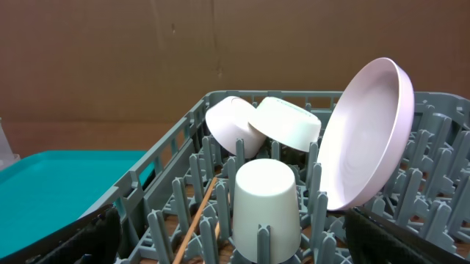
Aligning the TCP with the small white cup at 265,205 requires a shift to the right.
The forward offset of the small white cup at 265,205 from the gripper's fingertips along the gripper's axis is 8.6 cm.
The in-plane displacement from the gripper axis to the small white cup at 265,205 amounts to 2.7 cm to the right and 7.1 cm down.
